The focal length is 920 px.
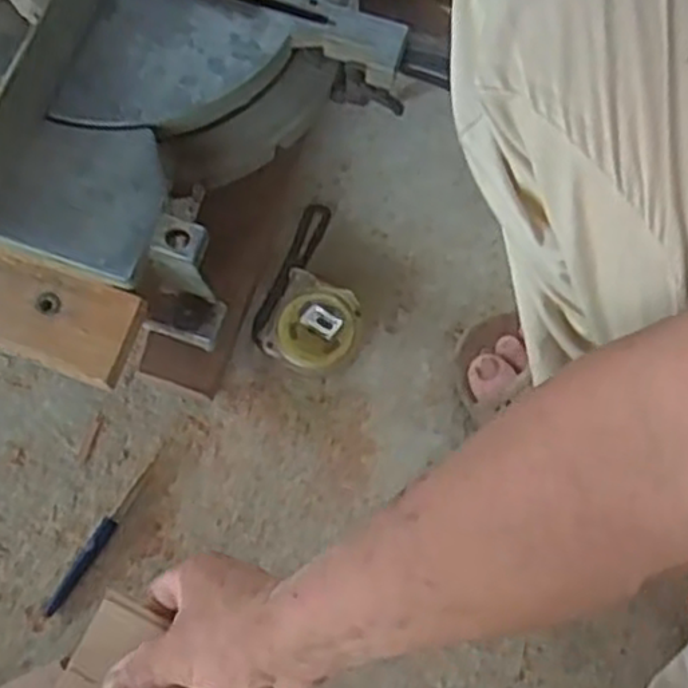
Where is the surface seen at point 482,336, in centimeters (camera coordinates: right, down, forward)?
(9.9, -0.5, 66.6)

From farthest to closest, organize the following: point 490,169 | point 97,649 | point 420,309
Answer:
point 420,309 > point 97,649 > point 490,169

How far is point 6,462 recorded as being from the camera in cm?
63.2

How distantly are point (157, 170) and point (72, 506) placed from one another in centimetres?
23.6

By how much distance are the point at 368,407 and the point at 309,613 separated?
0.728ft

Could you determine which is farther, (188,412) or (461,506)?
(188,412)

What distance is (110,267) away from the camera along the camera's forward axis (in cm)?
56.6

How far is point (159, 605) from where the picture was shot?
56.1 cm

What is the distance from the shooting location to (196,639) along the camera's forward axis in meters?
0.492

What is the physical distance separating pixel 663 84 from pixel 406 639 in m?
0.266

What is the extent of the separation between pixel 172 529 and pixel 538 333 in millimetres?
288

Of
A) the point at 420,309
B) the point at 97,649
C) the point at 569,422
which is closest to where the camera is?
the point at 569,422

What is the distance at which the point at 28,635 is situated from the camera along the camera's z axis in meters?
0.599

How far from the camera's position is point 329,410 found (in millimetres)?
658

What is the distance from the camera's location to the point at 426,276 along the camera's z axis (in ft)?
2.263

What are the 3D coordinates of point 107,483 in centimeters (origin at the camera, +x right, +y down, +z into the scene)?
(-16.3, 9.7, 63.2)

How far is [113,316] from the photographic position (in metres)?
0.566

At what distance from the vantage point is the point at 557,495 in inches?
14.00

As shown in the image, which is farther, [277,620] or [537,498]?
[277,620]

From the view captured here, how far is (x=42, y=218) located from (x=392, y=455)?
286 millimetres

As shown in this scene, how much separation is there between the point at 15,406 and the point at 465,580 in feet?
1.258

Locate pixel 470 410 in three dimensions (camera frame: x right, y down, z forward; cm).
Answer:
(8.9, 4.6, 65.2)

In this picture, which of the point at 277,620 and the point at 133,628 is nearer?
the point at 277,620
